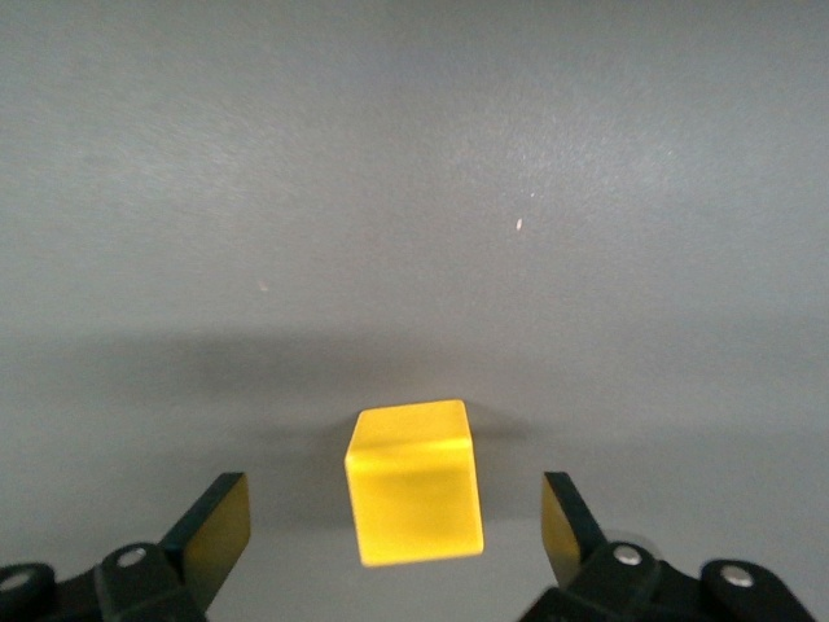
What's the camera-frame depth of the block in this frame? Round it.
about 19 cm
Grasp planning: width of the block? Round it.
about 5 cm
